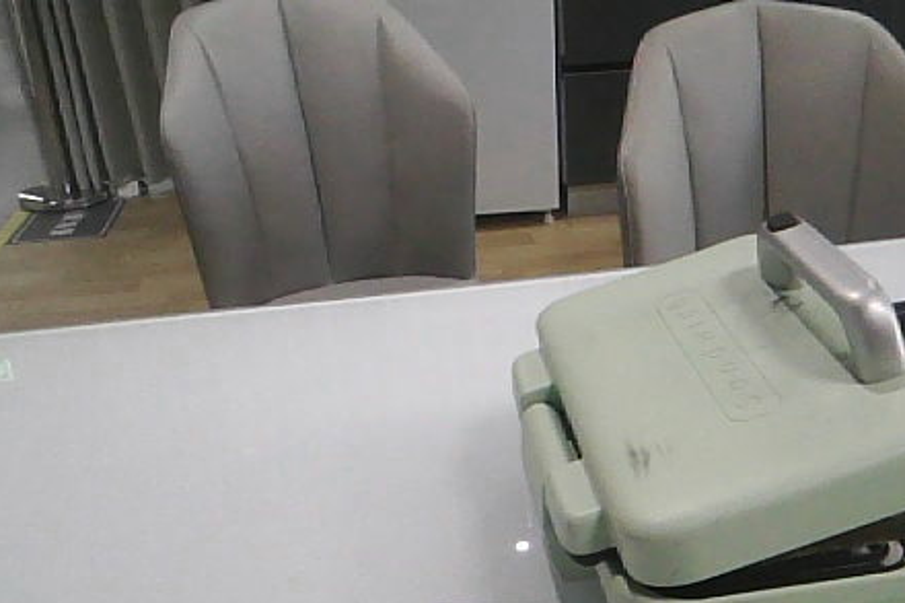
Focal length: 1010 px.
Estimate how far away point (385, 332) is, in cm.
84.5
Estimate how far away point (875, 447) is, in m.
0.429
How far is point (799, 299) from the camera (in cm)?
54.1
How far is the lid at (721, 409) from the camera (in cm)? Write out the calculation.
Real size ≈ 18.7 cm
Endpoints: (535, 479), (901, 342)
Apparent size = √((901 - 535)² + (479 - 342)²) = 391 px
Depth = focal length × real size / apparent size = 1010 × 18.7 / 391 = 48.3 cm
